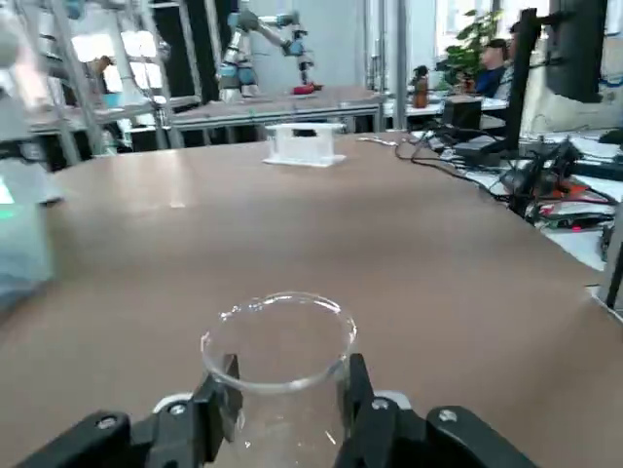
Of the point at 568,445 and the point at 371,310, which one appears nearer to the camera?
the point at 568,445

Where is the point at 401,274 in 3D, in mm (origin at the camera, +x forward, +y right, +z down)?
(451, 106, 47)

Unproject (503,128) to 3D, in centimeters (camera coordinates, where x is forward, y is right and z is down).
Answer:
(101.7, 51.8, -29.1)

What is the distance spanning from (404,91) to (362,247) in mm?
1049

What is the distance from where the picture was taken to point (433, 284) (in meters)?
0.42

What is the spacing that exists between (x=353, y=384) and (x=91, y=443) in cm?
7.4

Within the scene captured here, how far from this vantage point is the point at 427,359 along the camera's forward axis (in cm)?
31.7

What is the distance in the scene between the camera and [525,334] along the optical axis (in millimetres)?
335

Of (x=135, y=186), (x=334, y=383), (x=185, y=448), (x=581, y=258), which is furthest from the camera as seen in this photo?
(x=135, y=186)

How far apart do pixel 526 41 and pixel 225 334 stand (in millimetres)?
1048

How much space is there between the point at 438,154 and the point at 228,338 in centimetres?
97.8

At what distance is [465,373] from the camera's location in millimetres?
299

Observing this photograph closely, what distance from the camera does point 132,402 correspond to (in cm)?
29.9

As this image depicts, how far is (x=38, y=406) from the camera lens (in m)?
0.30

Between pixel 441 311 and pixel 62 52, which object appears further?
pixel 62 52

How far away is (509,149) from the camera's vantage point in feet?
3.16

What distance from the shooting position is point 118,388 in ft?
1.03

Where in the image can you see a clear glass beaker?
[281, 383]
